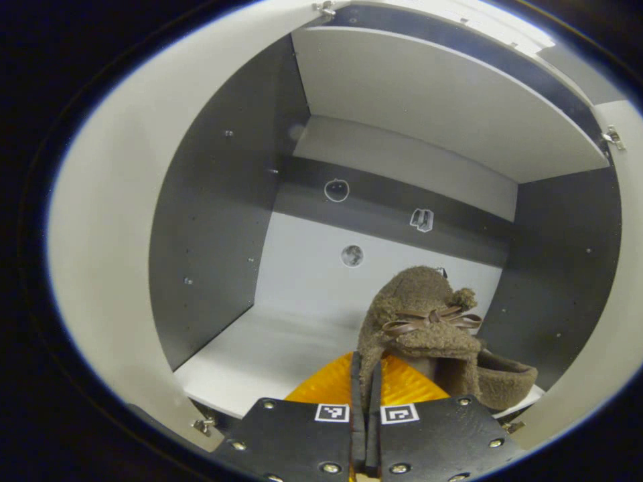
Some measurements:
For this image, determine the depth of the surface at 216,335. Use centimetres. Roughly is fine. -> 27 centimetres
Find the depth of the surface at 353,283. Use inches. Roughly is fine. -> 15 inches
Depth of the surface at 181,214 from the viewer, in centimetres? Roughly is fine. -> 16 centimetres
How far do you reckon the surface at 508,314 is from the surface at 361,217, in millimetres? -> 380 millimetres
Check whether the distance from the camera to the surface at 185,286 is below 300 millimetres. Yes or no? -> yes
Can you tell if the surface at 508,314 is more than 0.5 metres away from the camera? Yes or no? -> no
